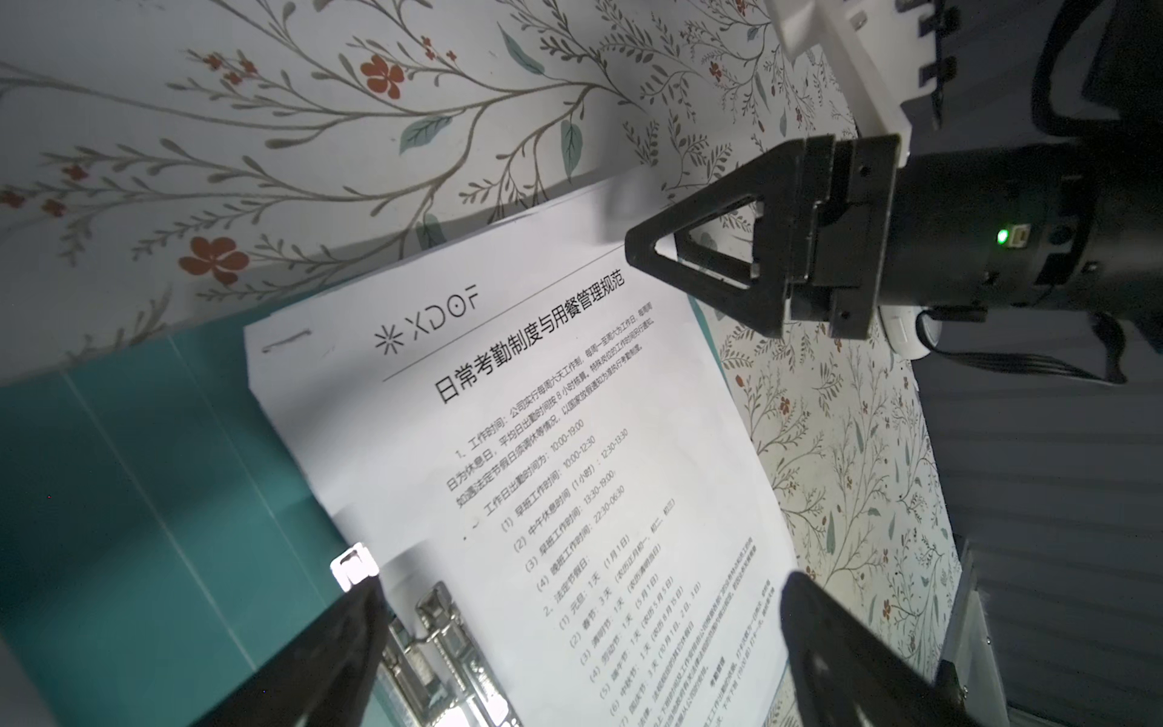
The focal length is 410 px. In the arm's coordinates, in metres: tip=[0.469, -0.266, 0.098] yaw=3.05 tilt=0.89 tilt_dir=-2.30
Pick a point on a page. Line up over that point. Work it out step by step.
Page: at (530, 435)
Going straight down, the gripper lands at: (459, 545)
Error right in the picture ~ 0.029 m
Error up in the picture ~ 0.039 m
Picture right, in the arm's axes = (cos(yaw), sin(yaw)) = (cos(3.05), sin(3.05)) = (-0.996, 0.091)
Picture up, in the arm's axes = (-sin(yaw), cos(yaw)) = (-0.091, -0.996)
Move = error right * picture right + error up * picture up = 0.029 * (-0.996, 0.091) + 0.039 * (-0.091, -0.996) = (-0.032, -0.036) m
Goal = tip + move = (0.469, -0.266) + (-0.032, -0.036) = (0.437, -0.302) m
Length of the move = sqrt((-0.032)**2 + (-0.036)**2) = 0.048 m
Already lined up (within 0.02 m)? 0.048 >= 0.02, so no
